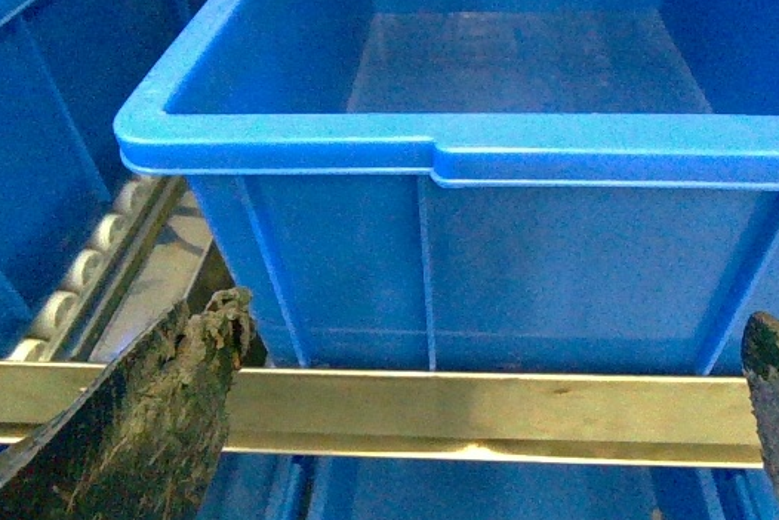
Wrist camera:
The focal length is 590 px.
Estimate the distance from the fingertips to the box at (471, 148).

Around 3.6 inches

